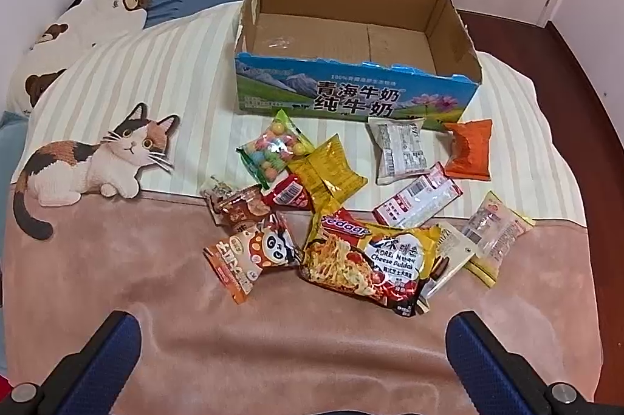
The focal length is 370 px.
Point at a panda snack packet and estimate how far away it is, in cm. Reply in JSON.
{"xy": [260, 248], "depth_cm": 51.5}
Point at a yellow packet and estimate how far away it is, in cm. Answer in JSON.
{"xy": [327, 177], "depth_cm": 55.8}
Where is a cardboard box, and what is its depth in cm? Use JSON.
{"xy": [327, 43], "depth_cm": 63.5}
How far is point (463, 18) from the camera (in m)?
1.96
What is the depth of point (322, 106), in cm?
56.4
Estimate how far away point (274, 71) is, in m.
0.49
